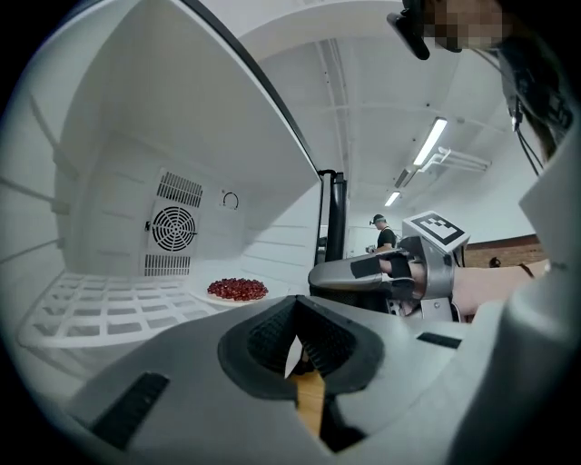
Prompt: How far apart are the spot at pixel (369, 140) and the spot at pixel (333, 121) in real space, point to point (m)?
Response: 0.9 m

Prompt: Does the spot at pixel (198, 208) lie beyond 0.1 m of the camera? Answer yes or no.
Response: yes

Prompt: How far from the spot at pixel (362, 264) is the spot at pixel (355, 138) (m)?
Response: 3.1 m

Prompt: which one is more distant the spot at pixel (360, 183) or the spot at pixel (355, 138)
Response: the spot at pixel (360, 183)

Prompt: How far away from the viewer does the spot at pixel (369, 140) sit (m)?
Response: 2.2 m

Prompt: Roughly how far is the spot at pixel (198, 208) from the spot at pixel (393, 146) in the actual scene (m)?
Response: 3.5 m

